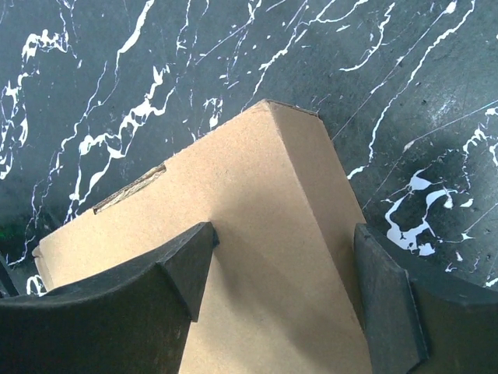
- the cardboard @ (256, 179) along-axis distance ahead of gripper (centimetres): 1
